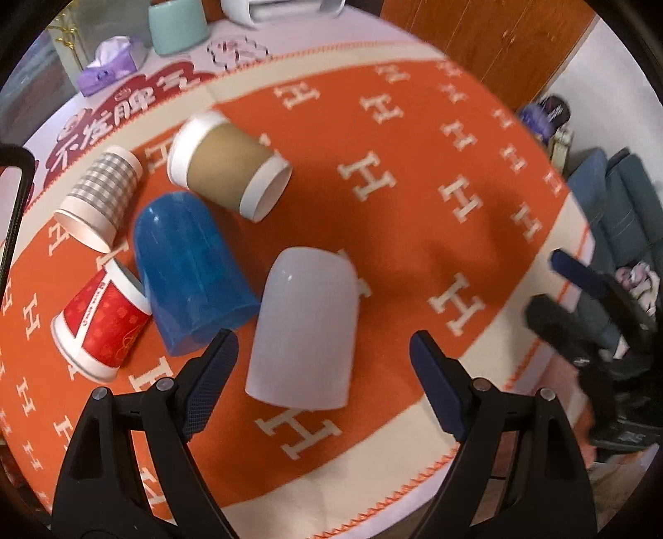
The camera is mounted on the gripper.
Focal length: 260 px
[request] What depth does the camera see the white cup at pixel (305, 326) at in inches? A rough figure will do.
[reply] approx. 6 in
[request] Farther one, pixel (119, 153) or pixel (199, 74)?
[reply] pixel (199, 74)
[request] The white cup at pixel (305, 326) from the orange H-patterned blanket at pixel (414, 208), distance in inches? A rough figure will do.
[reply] approx. 7 in
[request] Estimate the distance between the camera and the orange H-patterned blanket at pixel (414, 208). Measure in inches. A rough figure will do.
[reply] approx. 10 in
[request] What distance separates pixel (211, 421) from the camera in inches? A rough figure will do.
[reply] approx. 7 in
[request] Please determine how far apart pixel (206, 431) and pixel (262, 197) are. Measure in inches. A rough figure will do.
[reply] approx. 8 in
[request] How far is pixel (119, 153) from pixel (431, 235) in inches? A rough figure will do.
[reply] approx. 13 in
